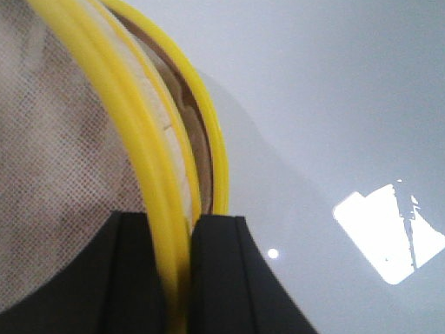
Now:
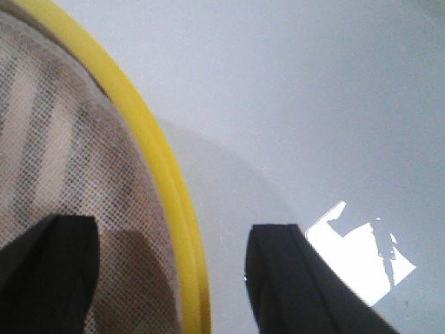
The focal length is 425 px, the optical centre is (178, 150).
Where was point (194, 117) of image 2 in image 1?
[226, 65]
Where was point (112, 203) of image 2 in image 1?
hidden
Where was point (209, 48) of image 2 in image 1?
[241, 4]
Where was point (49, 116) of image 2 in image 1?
hidden
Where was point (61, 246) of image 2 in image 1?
on the gripper
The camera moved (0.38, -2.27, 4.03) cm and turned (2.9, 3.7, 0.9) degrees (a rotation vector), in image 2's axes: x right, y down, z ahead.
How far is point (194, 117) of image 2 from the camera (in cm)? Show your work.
In image 1: (226, 65)
Lens distortion: small
Corrected for the turn = (226, 65) rotated by (-2.9, -3.7, -0.9) degrees = (197, 87)
Shift in y = 87 - 117 = -30 px
Pixels from centre = 87 - 150 = -63 px
Depth = (focal length * move down - pixels from centre * move ahead) / shift = (425 * (-2.27) - (-63) * 4.03) / (-30) = (-964.75 - (-253.89)) / (-30) = -710.86 / (-30) = 23.7 cm
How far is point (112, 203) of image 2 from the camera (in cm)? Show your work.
In image 1: hidden, so can't triangulate
Depth: about 18.3 cm
